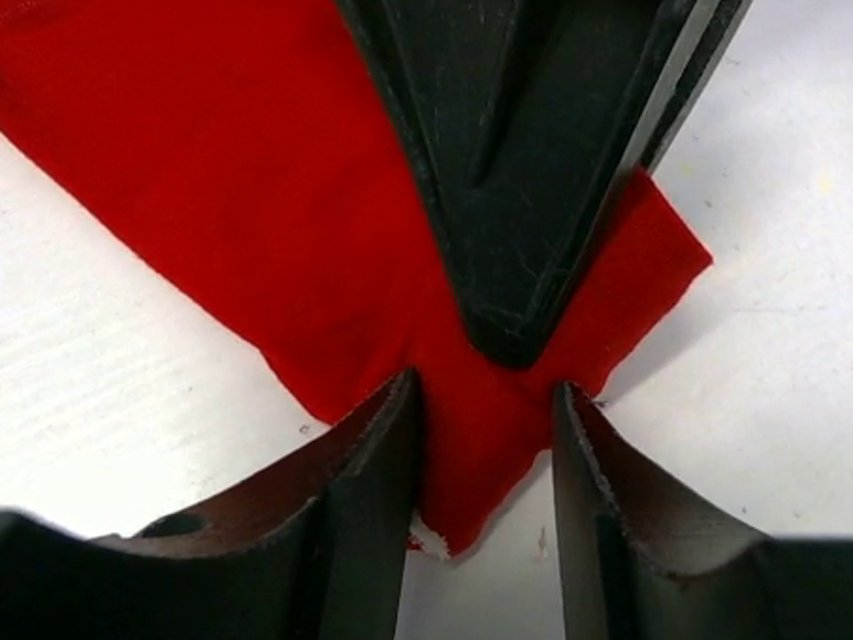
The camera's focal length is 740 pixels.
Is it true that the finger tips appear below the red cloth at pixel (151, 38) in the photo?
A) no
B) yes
B
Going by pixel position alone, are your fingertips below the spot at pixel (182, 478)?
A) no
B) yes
A
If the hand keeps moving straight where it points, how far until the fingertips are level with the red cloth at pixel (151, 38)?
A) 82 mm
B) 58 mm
A
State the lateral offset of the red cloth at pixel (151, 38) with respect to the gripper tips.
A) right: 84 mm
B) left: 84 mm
B
